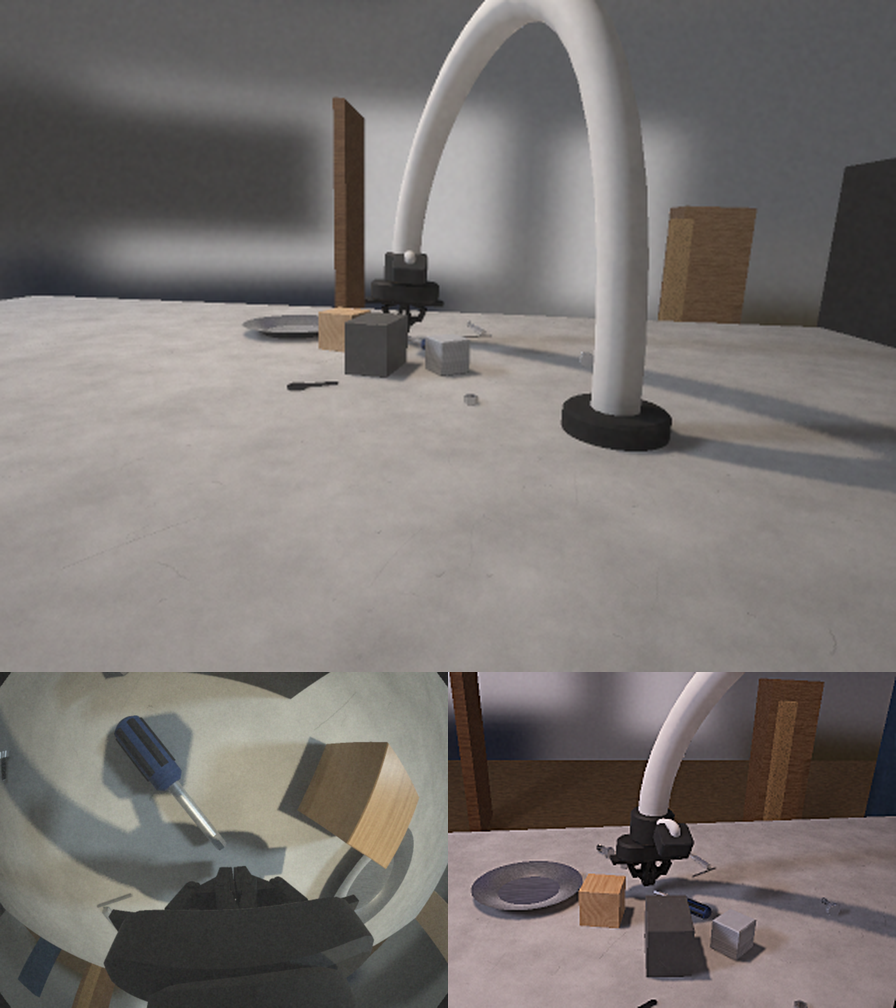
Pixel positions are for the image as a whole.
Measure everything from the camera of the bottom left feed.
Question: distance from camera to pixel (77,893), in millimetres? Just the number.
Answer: 128

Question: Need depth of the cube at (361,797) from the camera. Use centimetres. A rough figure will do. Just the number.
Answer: 5

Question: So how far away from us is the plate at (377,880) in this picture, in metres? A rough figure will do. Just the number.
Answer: 0.14

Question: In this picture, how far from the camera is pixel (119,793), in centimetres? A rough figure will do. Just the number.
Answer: 9

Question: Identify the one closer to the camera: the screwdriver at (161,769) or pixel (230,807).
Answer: screwdriver at (161,769)

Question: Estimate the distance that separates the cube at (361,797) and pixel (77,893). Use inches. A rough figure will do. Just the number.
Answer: 10

